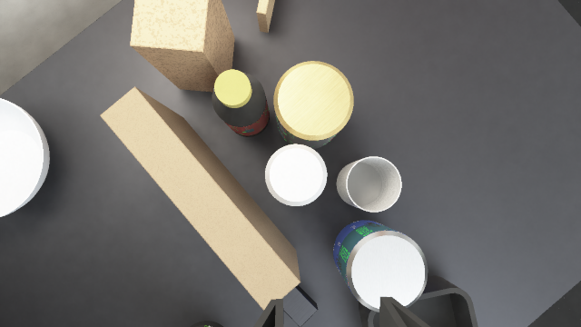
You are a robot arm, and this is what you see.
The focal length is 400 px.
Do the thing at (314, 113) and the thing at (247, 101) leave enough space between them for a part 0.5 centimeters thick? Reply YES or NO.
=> YES
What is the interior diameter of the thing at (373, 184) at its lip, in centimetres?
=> approx. 5.2 centimeters
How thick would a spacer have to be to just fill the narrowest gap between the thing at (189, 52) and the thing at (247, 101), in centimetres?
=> approx. 1.0 centimeters
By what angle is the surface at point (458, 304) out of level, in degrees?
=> approx. 90°
